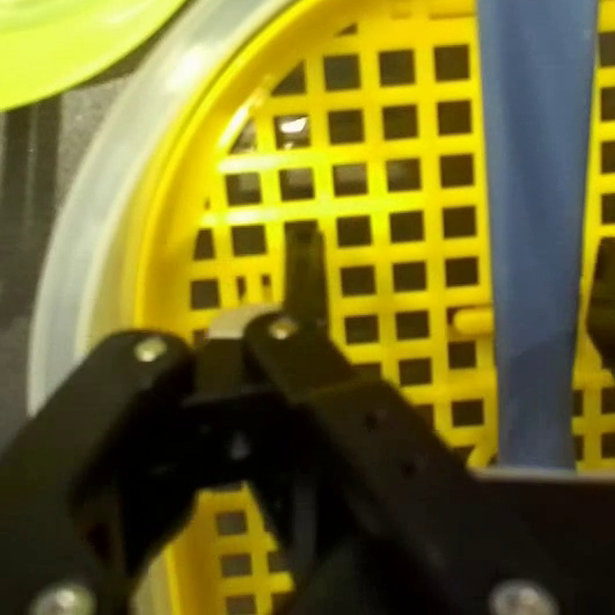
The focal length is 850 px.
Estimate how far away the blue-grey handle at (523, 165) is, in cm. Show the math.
Physical size ≈ 1.6 cm
Opposite edges: (485, 164), (587, 167)
Size in the image = sqrt((587 - 485)^2 + (167 - 164)^2) = 102 px
Distance from the camera = focal length * physical size / size in the image = 850 * 1.6 / 102 = 13.3 cm
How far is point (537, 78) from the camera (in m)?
0.125
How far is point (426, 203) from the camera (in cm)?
17.3
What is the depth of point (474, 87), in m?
0.164
